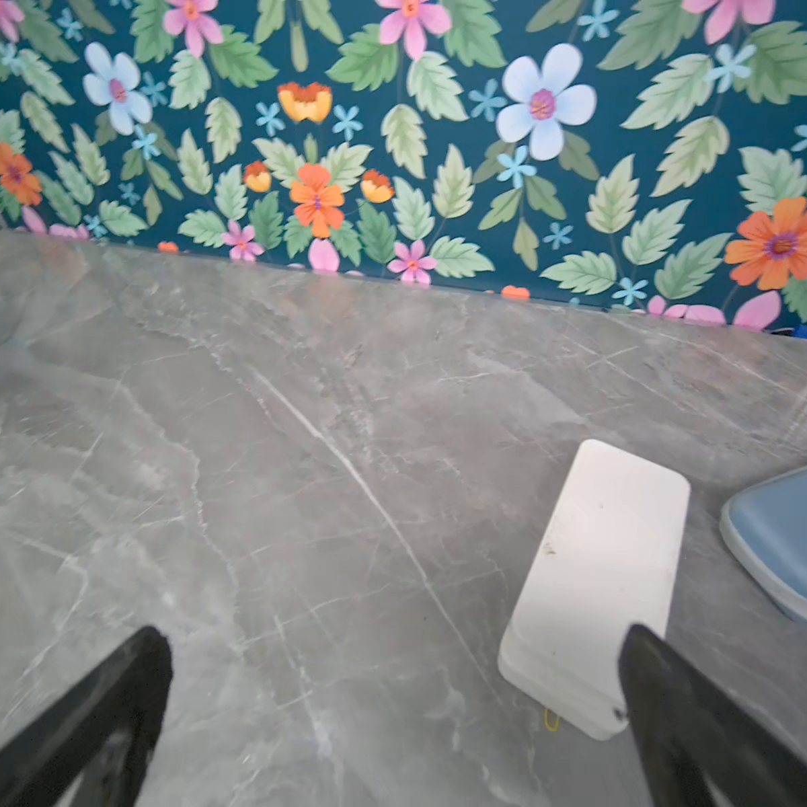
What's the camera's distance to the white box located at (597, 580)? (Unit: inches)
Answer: About 9.3 inches
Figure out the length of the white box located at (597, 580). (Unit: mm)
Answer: About 149 millimetres
